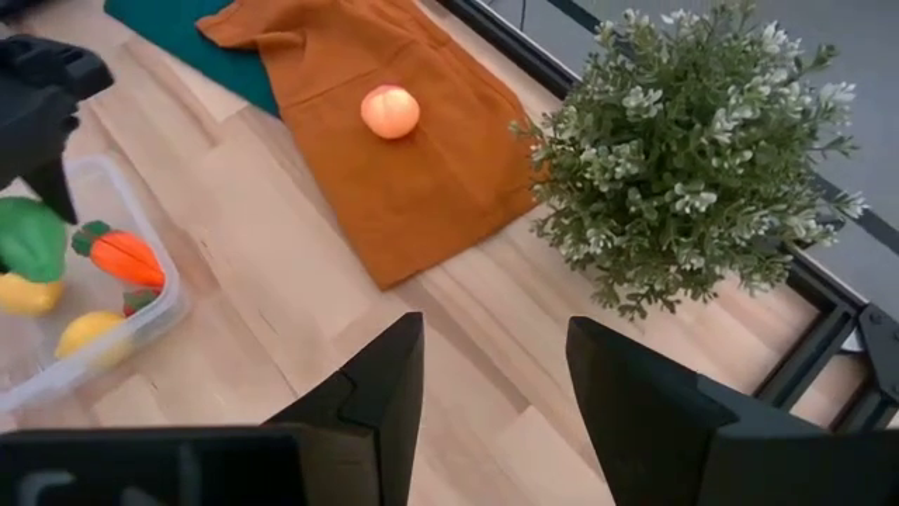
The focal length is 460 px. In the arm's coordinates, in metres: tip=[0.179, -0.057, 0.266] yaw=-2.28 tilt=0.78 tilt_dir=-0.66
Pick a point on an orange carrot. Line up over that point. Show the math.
Orange carrot: at (120, 253)
Where the gripper would land: (474, 425)
Gap right in the image ≈ -0.299 m
Gap up in the image ≈ 0.131 m
Image right, in the arm's axes = (cos(yaw), sin(yaw)) = (cos(-2.28), sin(-2.28)) = (-0.651, -0.759)
Image up, in the arm's axes = (-sin(yaw), cos(yaw)) = (0.759, -0.651)
Move = gap right × image right + gap up × image up = -0.299 × (-0.651, -0.759) + 0.131 × (0.759, -0.651) = (0.294, 0.142) m
Target = tip + move = (0.179, -0.057) + (0.294, 0.142) = (0.473, 0.085) m
Length of the move = √(0.294² + 0.142²) = 0.326 m
Lined up before moving (within 0.02 m)? 0.326 ≥ 0.02, so no
